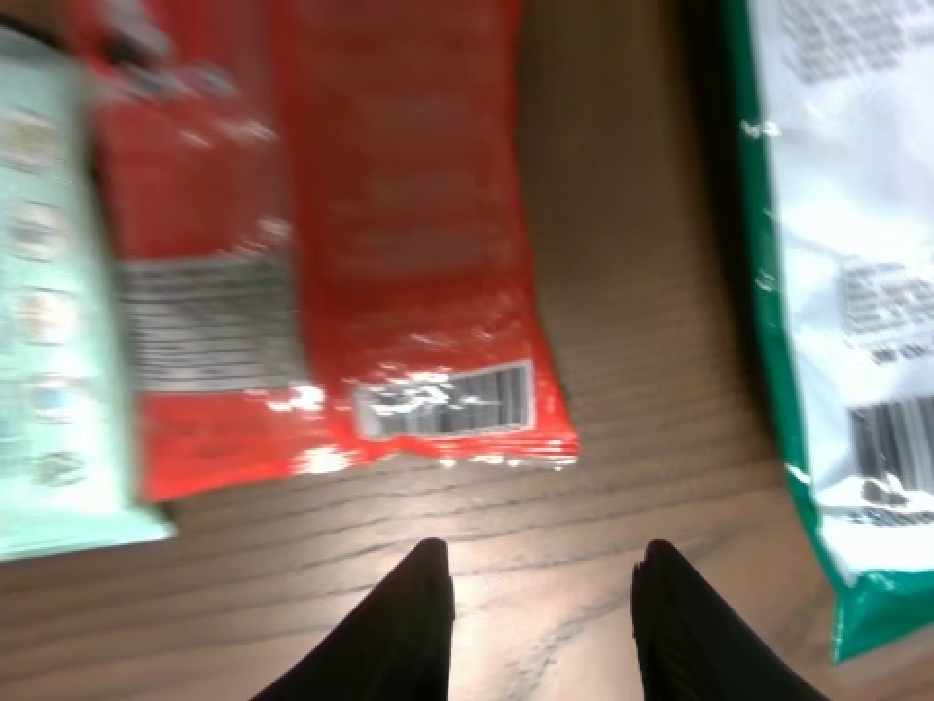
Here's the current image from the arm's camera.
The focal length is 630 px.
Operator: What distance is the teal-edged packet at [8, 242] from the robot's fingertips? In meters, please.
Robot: 0.130 meters
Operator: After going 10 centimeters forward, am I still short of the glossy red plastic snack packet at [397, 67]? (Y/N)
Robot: N
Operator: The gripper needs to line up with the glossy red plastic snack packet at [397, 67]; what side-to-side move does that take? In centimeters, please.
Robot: left: 2.9 centimeters
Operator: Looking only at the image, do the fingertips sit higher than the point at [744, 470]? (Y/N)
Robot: N
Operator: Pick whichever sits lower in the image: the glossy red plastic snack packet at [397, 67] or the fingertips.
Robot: the fingertips
